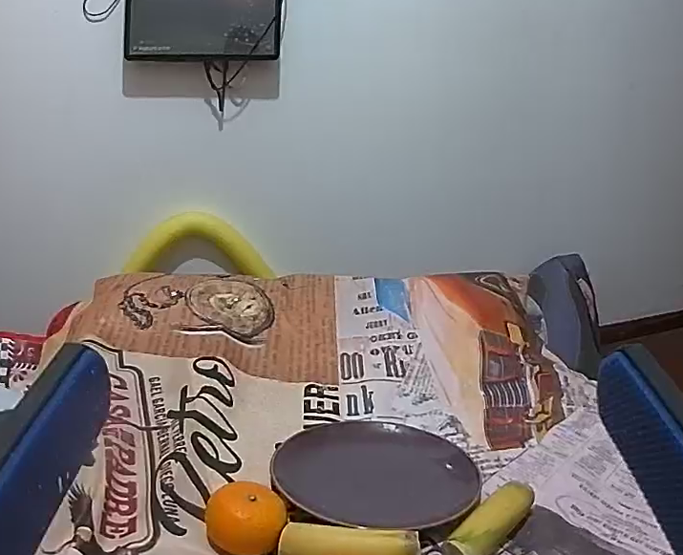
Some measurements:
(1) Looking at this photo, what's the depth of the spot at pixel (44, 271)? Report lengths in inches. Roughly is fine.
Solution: Roughly 59 in from the viewpoint.
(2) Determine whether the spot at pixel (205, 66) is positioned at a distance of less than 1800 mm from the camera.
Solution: Yes
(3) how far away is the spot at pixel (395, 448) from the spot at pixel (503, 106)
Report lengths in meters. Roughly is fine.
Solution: Estimated: 1.31 m.
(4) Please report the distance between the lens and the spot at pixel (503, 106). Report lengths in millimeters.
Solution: It's 1626 mm away.
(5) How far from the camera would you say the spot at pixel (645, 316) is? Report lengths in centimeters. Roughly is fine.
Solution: I'd estimate 205 cm.
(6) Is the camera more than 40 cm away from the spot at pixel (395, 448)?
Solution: Yes
